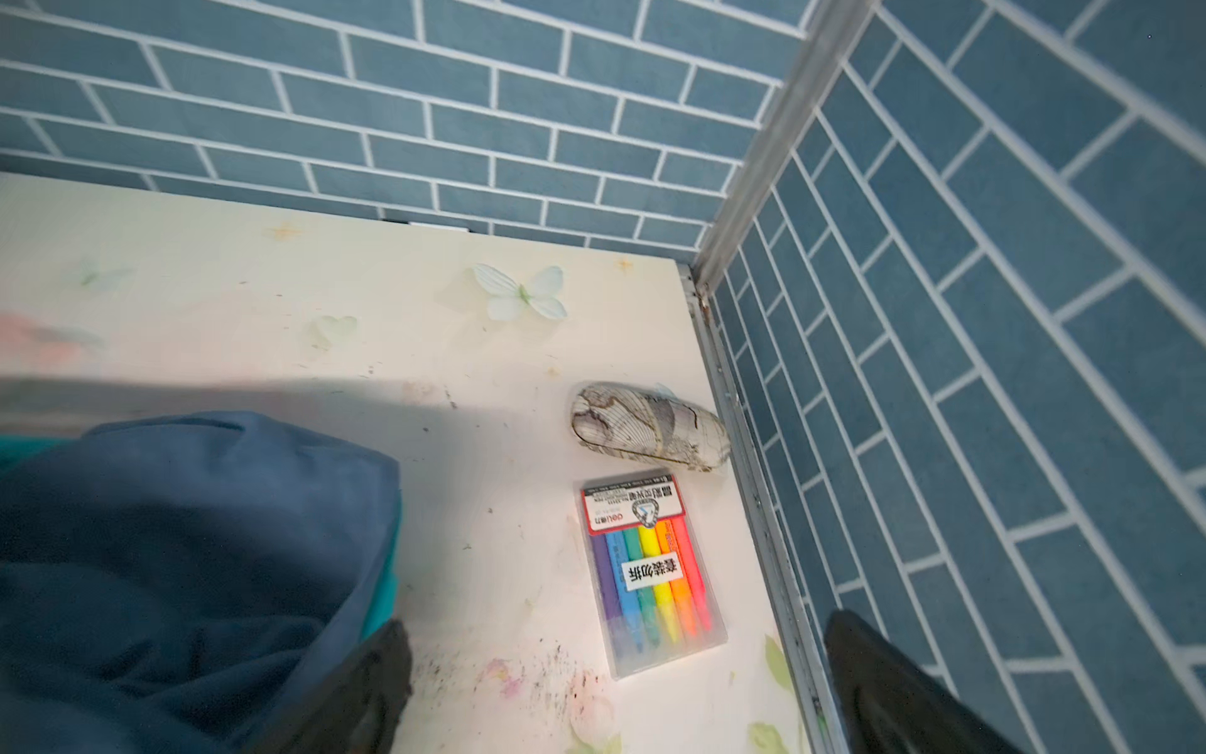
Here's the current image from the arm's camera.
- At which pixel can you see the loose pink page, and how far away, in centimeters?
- No loose pink page visible.
